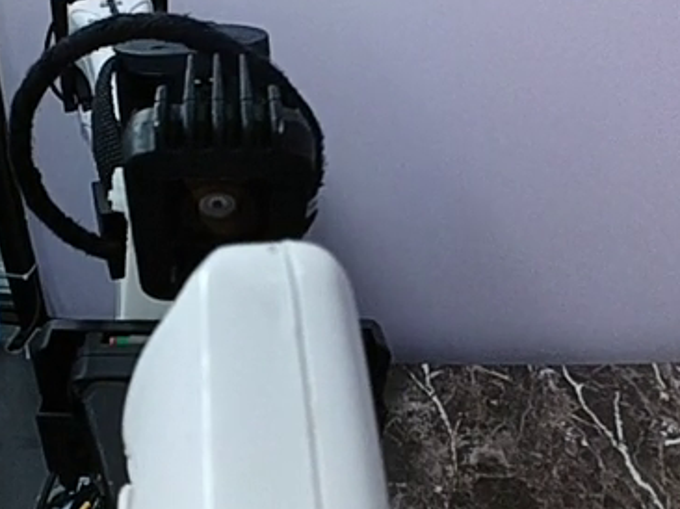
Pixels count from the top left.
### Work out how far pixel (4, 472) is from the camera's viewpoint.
around 20.2 in

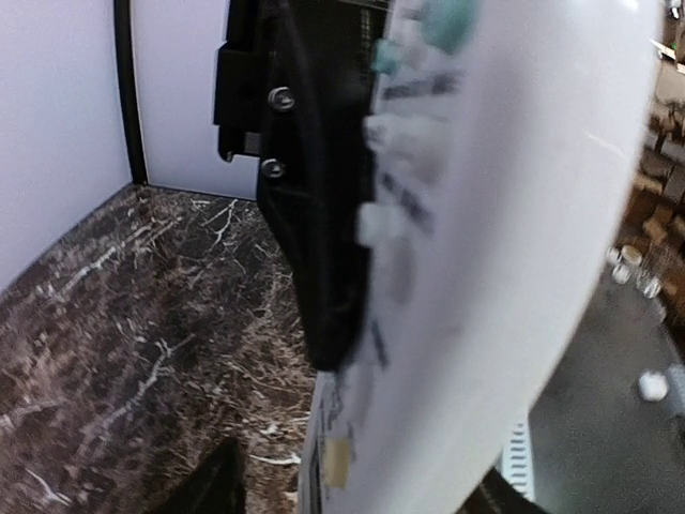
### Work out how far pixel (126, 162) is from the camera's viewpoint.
around 31.5 in

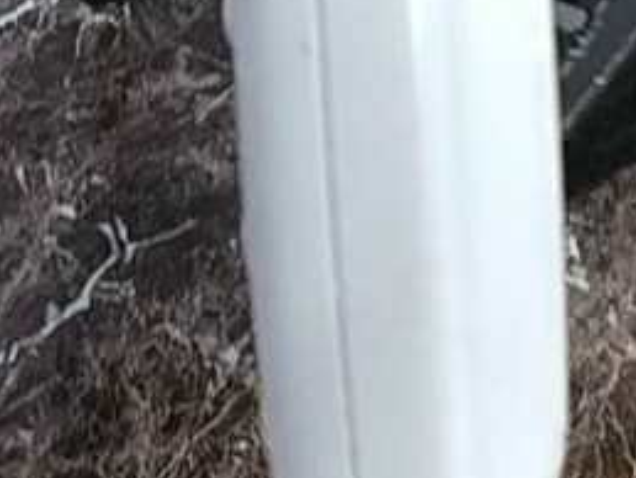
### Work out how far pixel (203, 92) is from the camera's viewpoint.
around 22.5 in

